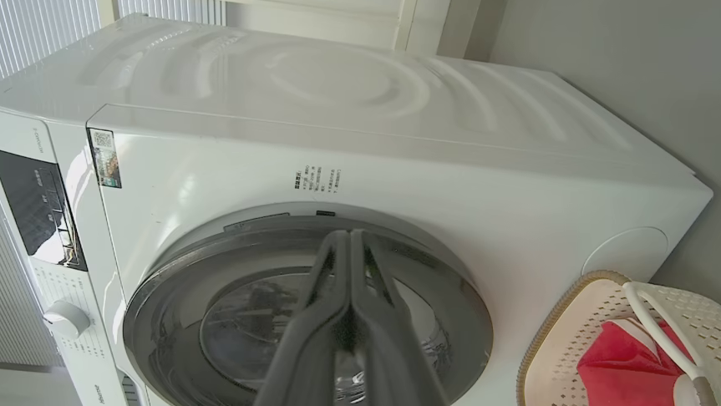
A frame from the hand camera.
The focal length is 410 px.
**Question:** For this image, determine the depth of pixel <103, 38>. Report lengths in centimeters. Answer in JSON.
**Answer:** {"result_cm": 58}

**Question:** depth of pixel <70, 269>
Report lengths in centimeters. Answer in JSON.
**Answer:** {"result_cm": 49}

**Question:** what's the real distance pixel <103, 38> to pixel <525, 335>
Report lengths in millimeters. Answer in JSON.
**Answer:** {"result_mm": 764}

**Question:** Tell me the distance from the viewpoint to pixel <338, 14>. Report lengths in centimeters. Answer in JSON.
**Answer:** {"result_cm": 115}

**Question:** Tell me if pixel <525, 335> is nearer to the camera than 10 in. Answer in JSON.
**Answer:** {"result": false}

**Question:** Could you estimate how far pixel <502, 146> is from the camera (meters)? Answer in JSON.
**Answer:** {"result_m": 0.46}

